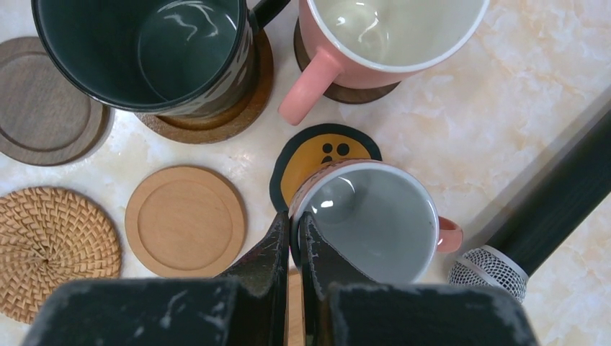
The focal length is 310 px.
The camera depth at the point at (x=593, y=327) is 275 mm.
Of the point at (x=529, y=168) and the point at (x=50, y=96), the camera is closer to the point at (x=50, y=96).
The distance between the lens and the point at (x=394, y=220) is 160 mm.
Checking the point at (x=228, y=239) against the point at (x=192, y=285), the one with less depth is the point at (x=192, y=285).
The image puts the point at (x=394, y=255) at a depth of 154 mm.
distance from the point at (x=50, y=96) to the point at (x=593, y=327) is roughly 480 mm
